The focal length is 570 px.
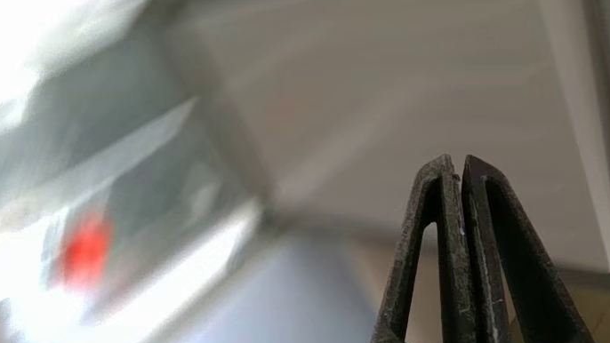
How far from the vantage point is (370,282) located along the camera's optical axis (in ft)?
3.312

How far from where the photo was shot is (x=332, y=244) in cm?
93.3

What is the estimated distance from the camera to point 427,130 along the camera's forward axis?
21.10 inches

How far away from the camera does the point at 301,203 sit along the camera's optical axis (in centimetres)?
79.3

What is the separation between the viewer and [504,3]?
400 mm

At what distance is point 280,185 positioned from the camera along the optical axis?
0.804 metres

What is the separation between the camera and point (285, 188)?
31.50 inches

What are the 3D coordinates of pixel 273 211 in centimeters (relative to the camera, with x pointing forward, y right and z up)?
(86.5, -4.4, -6.0)

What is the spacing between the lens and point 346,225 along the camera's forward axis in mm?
756

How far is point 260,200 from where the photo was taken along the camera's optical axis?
863 millimetres
